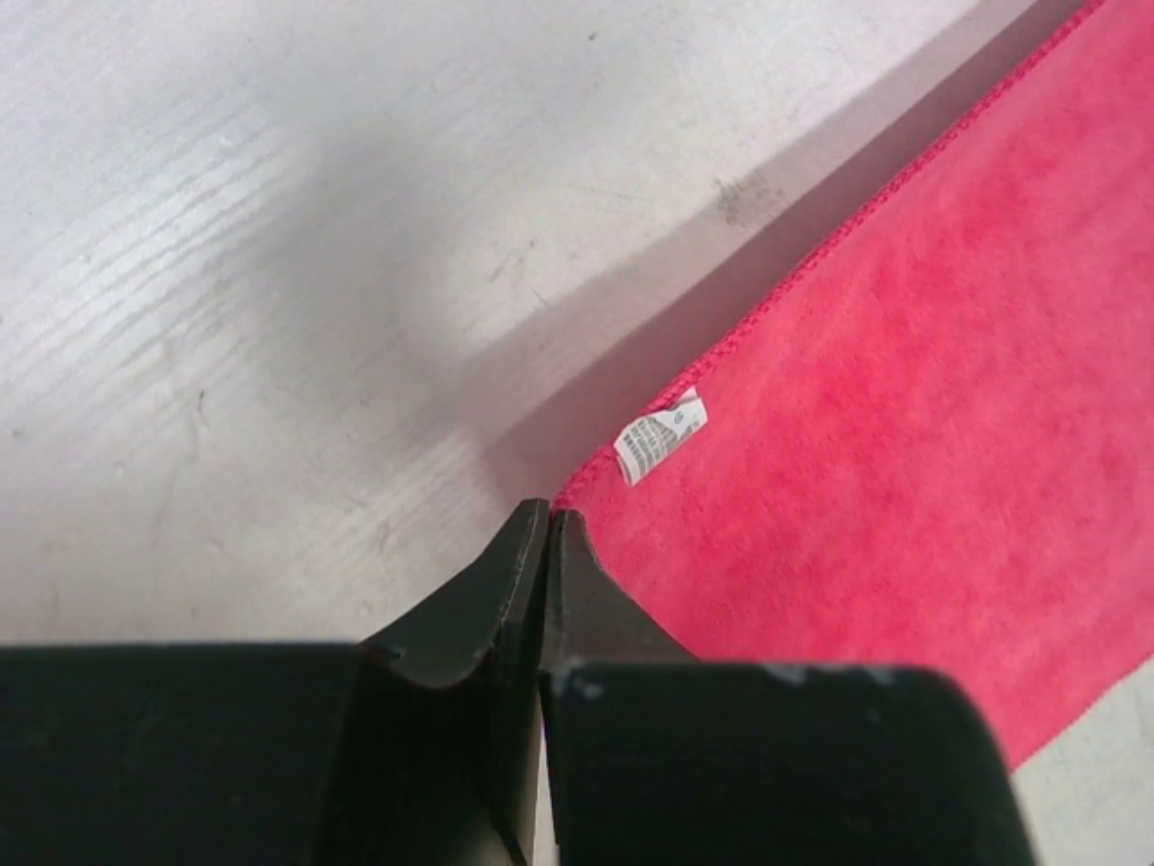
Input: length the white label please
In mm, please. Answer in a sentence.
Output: I'd guess 24 millimetres.
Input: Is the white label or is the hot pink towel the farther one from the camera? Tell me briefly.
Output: The hot pink towel, by depth.
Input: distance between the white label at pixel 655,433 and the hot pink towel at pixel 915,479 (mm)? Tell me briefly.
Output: About 125 millimetres apart.
